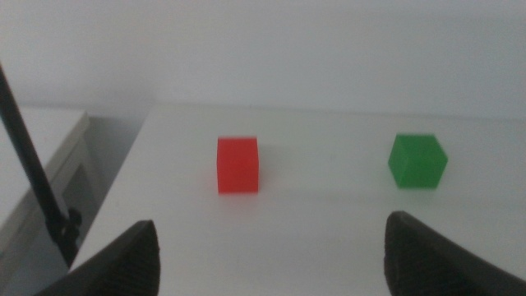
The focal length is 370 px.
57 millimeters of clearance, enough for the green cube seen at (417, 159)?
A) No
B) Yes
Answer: A)
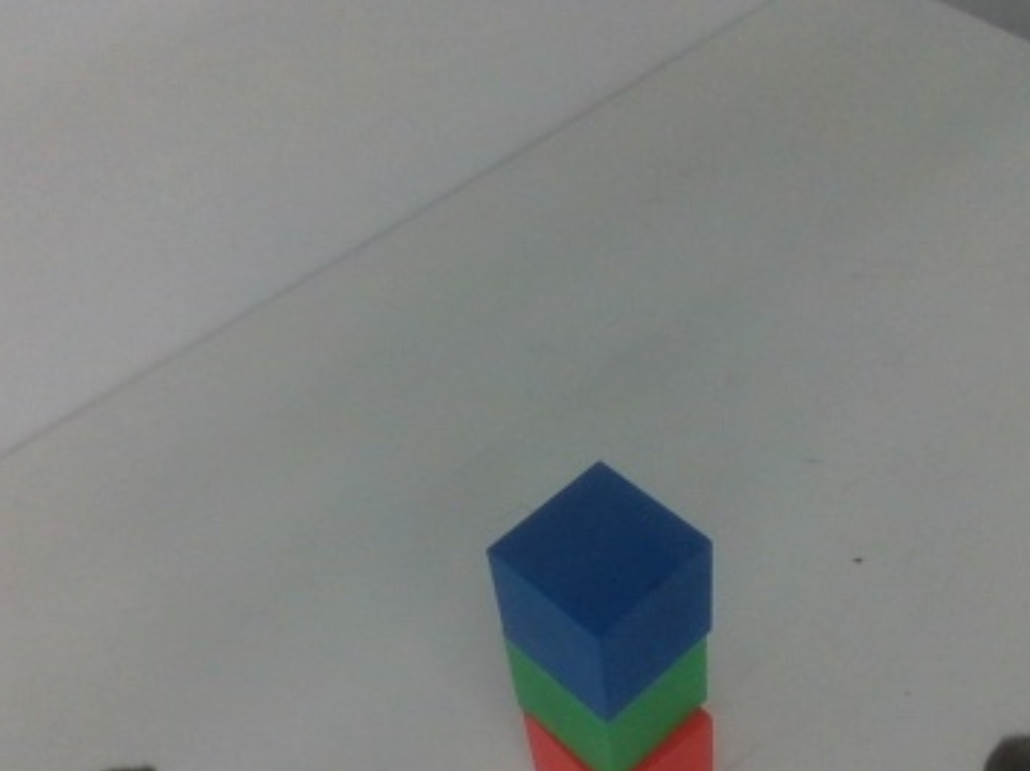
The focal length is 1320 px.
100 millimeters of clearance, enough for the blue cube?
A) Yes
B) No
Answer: A)
